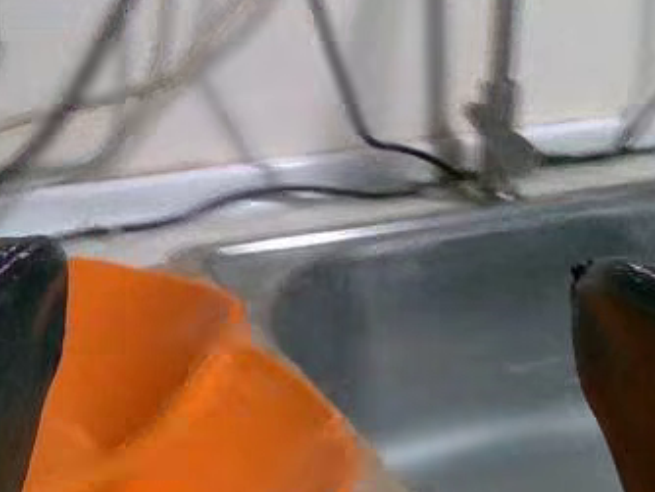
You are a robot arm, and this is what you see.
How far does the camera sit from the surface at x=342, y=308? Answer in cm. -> Roughly 52.6 cm.
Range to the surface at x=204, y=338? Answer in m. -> I'd say 0.294 m.
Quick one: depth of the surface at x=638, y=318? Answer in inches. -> About 3.5 in.
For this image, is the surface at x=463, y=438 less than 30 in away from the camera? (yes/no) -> yes
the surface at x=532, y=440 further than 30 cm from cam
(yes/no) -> yes
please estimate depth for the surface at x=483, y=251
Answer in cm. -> 57.1 cm.
